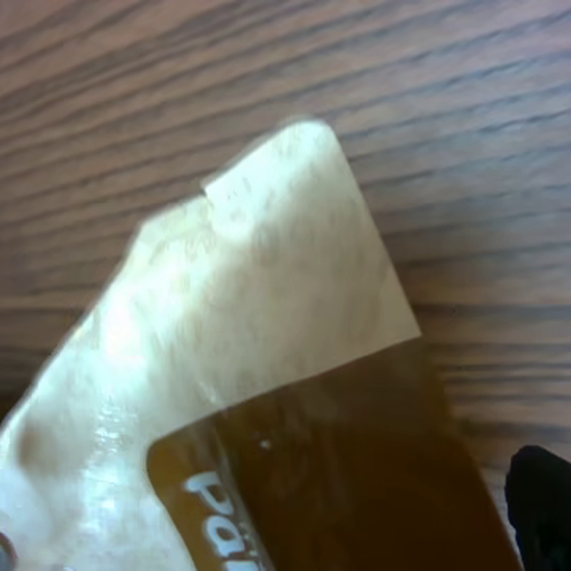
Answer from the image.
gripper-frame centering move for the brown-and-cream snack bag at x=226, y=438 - 1 cm to the left, 3 cm down
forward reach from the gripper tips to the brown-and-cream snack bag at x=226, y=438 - 5 cm
